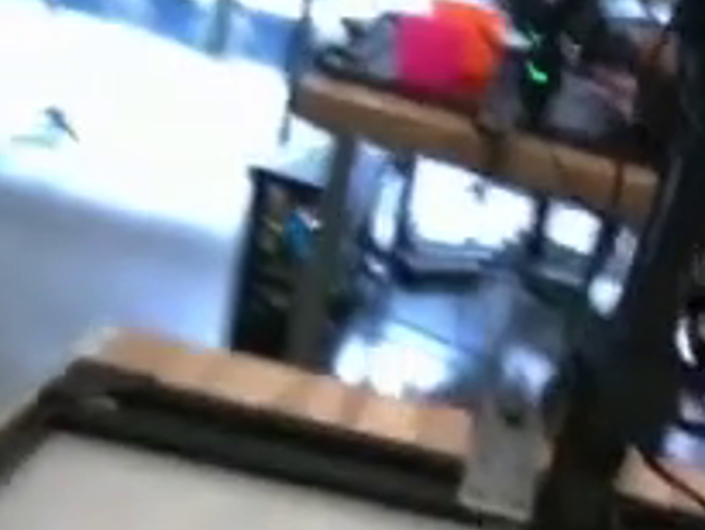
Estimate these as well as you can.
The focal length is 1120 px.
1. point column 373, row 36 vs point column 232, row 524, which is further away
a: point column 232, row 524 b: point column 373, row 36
b
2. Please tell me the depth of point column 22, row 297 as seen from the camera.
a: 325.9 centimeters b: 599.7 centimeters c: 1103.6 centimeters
a
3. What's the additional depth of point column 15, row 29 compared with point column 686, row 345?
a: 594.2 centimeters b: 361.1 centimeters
b
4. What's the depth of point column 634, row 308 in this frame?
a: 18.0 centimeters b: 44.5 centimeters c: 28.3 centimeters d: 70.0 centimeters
d
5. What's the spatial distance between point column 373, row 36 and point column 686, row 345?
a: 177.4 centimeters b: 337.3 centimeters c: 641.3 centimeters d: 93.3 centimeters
a
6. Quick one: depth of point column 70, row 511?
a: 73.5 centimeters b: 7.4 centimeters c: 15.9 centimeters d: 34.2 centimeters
a
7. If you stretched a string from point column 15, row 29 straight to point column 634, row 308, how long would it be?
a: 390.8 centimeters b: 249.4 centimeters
a
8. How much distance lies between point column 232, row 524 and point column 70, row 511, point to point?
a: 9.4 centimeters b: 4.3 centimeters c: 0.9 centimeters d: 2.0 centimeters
a
